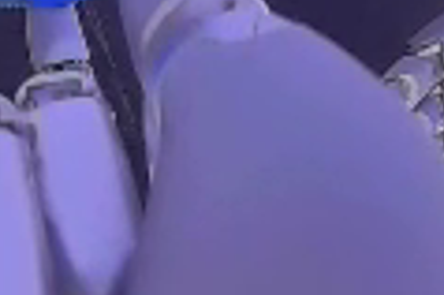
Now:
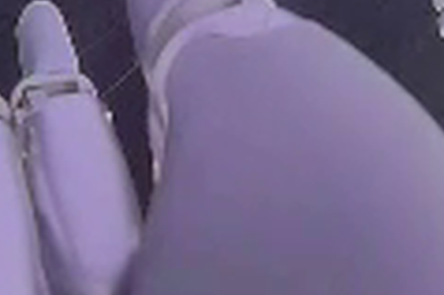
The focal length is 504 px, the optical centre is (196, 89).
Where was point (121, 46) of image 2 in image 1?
hidden
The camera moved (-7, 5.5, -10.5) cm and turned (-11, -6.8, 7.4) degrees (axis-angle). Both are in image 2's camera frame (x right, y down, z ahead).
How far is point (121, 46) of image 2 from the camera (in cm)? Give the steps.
Match in image 1: hidden, so can't triangulate
Depth ≈ 85.5 cm
